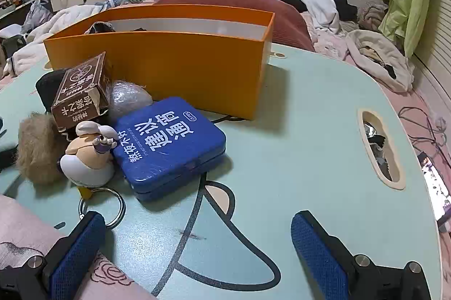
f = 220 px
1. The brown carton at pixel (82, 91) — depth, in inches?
around 5.1 inches
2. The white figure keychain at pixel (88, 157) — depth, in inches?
around 4.6 inches
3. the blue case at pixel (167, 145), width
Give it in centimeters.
around 6.2 centimeters
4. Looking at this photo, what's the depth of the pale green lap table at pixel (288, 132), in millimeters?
around 163 millimeters
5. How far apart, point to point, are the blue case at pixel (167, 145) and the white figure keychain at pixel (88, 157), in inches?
around 1.9 inches
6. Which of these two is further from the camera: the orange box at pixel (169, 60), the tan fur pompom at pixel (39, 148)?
the orange box
